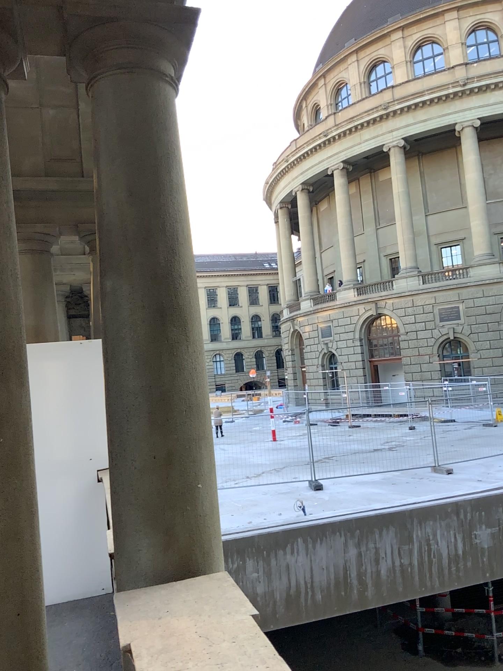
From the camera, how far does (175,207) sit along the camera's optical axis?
2.22 metres

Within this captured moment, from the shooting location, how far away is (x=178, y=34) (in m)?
2.24

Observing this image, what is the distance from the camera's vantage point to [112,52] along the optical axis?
84.9 inches

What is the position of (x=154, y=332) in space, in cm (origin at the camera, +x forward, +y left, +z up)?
(207, 36, -2)

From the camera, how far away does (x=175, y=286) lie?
2.15 metres

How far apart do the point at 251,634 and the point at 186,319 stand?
111 centimetres

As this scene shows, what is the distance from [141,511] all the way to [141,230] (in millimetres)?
1033

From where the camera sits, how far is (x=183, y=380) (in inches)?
82.3

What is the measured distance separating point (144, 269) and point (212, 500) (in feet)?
2.96

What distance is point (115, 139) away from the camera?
84.8 inches

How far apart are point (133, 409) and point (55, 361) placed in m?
3.04

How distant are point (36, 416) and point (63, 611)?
5.02 ft

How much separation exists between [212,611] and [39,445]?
3.43m

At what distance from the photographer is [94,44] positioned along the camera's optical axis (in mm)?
2162

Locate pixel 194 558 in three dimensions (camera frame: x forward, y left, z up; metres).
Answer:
(2.01, 0.20, -0.83)

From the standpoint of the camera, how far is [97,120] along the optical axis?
2225mm

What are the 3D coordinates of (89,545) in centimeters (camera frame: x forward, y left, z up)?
(461, 134, -180)

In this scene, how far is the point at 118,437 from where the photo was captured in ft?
6.76
